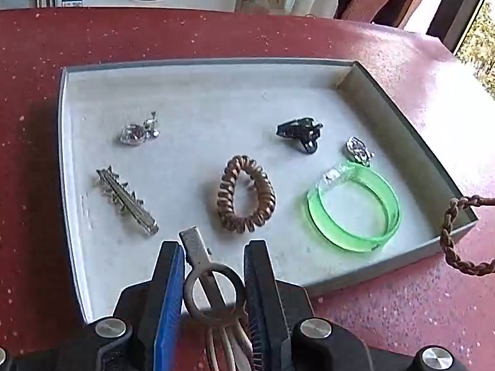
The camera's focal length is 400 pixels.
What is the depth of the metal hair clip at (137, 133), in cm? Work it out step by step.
True size: about 3.2 cm
Edge pixels: (121, 143), (157, 123)
Apparent size = sqrt((157 - 121)^2 + (143 - 123)^2) = 41 px
Depth = focal length * true size / apparent size = 400 * 3.2 / 41 = 31.2 cm
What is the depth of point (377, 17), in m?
0.928
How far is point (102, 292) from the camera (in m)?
0.216
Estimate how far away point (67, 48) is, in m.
0.379
